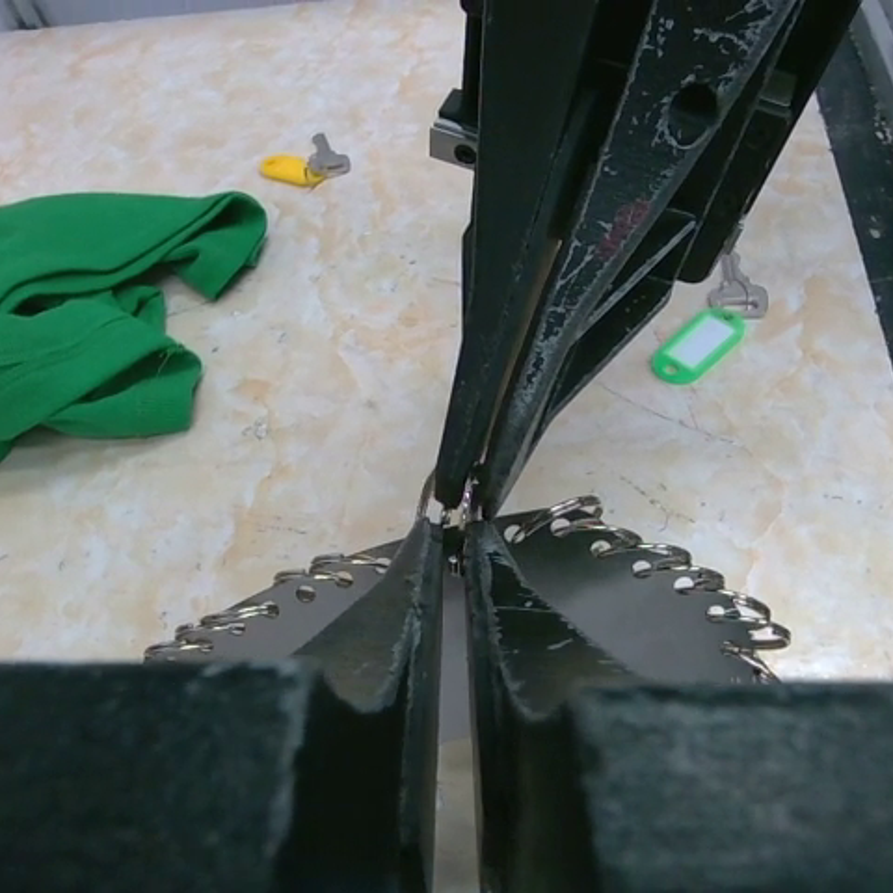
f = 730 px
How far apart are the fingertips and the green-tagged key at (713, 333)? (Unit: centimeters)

Around 21.4 cm.

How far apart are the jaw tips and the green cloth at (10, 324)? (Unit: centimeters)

Around 24.5 cm.

